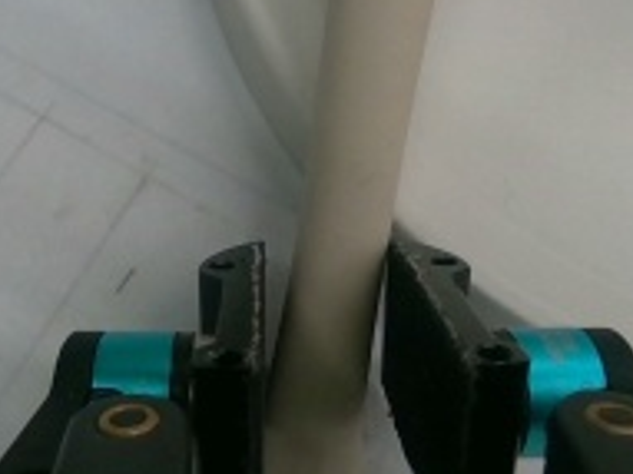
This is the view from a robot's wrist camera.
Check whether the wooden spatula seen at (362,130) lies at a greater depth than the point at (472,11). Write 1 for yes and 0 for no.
0
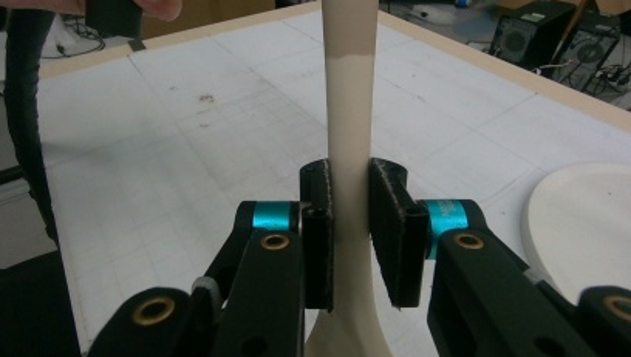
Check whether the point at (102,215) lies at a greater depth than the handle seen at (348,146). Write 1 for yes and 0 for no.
1
